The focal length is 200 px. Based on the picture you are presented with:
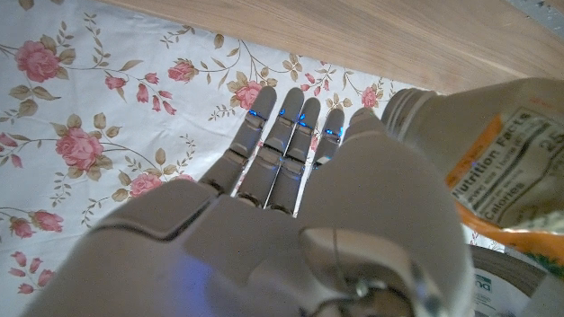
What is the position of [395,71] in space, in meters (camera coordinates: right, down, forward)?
(0.257, -0.182, 0.452)

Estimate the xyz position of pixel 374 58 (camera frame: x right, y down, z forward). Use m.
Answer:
(0.183, -0.181, 0.396)

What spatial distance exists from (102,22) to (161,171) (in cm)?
22.3

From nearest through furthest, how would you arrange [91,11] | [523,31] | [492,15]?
[492,15] → [523,31] → [91,11]

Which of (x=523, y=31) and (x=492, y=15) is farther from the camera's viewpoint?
(x=523, y=31)

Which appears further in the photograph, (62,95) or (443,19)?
(62,95)

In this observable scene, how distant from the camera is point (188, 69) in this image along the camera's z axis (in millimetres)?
361

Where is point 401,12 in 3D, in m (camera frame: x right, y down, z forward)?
(0.151, -0.170, 0.254)

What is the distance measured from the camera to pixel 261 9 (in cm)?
27.6

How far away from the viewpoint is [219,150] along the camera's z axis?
39.3 centimetres

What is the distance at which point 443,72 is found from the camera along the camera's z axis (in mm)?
433

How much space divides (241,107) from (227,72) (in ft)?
0.205

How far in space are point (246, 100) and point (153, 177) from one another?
21.4cm

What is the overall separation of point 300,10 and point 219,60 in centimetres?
17.4

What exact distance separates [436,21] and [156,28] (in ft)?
1.367

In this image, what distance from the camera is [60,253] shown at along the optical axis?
33.3 centimetres

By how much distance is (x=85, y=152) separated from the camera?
1.077ft

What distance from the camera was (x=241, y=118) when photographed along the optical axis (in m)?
0.400

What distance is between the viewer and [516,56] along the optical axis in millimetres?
333

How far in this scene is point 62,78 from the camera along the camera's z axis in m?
0.310

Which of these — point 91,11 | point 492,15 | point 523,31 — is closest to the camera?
point 492,15

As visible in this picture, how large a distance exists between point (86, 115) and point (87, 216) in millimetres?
154

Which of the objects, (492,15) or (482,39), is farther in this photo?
(482,39)
